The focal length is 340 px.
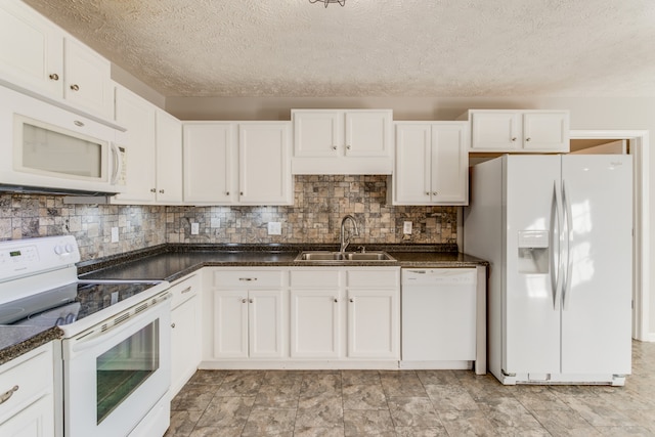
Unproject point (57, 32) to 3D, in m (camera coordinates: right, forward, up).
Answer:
(-1.23, 1.53, 0.85)

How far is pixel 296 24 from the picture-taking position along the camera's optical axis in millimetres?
2008

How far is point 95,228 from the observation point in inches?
92.1

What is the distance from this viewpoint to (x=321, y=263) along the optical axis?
8.74 ft

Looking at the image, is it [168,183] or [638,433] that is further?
[168,183]

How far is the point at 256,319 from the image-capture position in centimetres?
268

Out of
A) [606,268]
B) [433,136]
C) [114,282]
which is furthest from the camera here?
[433,136]

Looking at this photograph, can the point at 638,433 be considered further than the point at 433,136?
No

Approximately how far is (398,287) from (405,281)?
0.23 feet

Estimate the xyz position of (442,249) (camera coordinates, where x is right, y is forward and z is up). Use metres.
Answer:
(1.12, 3.27, -0.30)

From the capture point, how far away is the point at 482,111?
2947 mm

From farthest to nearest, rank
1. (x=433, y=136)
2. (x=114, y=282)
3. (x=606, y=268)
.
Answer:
(x=433, y=136)
(x=606, y=268)
(x=114, y=282)

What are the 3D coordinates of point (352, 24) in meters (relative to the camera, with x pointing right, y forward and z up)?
(0.15, 2.00, 1.16)

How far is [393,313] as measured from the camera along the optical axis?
8.77ft

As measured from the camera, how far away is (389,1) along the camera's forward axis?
5.85ft

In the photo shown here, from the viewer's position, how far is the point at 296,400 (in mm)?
2295

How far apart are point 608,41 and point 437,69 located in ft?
3.53

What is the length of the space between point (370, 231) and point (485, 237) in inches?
40.2

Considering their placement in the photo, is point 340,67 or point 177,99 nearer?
point 340,67

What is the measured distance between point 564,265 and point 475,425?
1277mm

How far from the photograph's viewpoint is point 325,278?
268cm

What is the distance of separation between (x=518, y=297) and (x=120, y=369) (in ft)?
8.29

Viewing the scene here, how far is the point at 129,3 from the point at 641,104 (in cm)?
434
